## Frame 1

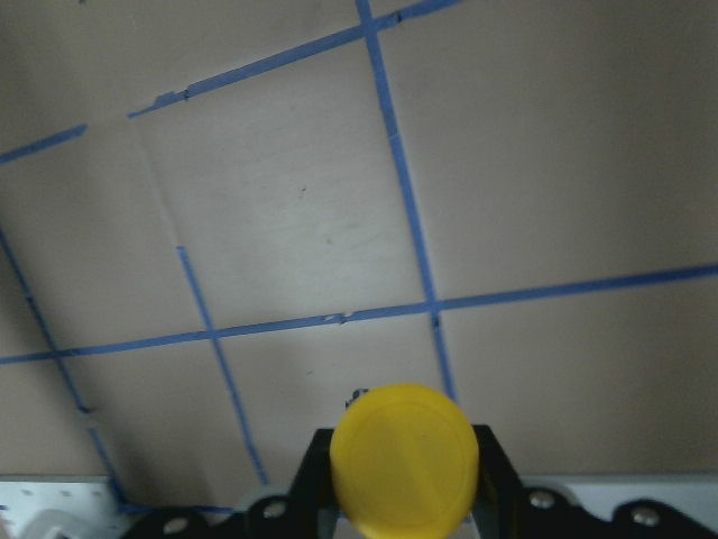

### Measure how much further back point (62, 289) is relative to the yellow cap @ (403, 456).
36 centimeters

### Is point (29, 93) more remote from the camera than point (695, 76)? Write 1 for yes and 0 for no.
1

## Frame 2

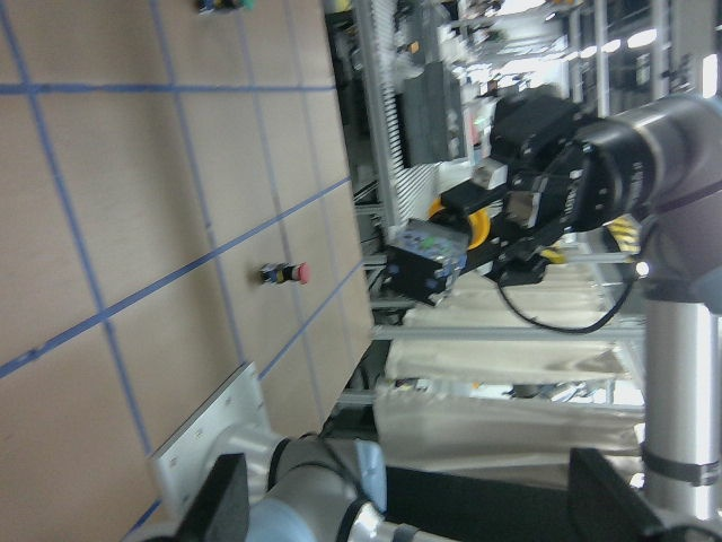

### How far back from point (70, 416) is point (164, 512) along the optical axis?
13 centimeters

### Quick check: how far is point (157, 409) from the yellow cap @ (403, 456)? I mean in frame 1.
43 centimeters

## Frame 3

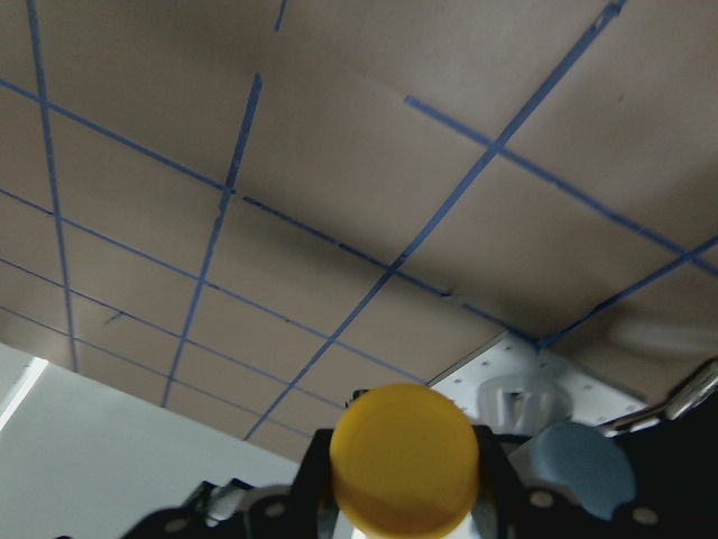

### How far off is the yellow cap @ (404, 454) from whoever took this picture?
14 centimeters

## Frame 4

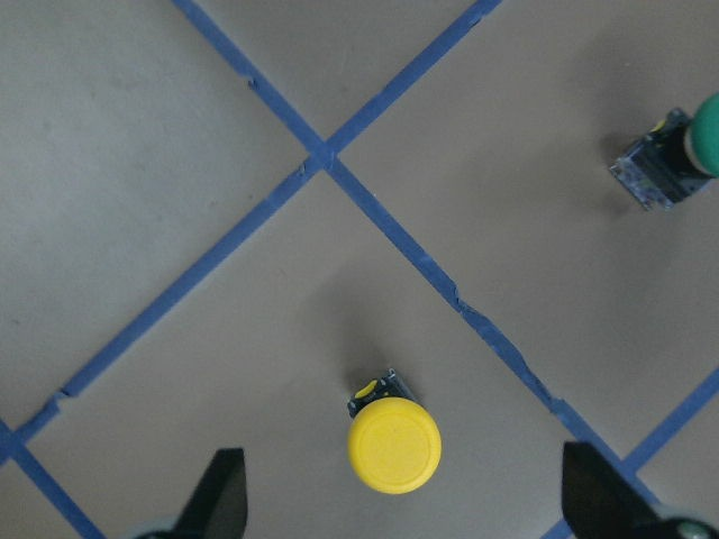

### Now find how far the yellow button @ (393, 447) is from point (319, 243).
12 centimeters

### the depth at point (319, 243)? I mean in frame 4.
29 centimeters

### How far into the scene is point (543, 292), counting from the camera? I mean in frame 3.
67 centimeters

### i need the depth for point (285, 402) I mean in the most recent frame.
29 centimeters

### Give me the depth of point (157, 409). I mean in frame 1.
51 centimeters

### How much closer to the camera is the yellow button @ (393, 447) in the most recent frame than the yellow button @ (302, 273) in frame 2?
72 centimeters

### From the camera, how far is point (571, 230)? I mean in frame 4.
29 centimeters

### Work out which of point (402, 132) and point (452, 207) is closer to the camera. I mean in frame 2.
point (452, 207)

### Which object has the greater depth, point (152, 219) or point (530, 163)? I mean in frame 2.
point (152, 219)

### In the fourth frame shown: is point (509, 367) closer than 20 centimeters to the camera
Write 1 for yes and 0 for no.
0

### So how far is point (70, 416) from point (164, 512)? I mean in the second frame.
21 centimeters

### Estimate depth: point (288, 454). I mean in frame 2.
59 centimeters

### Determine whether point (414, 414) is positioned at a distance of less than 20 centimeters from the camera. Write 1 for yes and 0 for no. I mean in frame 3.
1

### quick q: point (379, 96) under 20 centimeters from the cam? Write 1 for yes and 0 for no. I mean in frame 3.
0

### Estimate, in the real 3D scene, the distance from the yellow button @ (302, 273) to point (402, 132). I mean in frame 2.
127 centimeters

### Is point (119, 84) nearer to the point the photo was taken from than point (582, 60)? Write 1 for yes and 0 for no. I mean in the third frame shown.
0

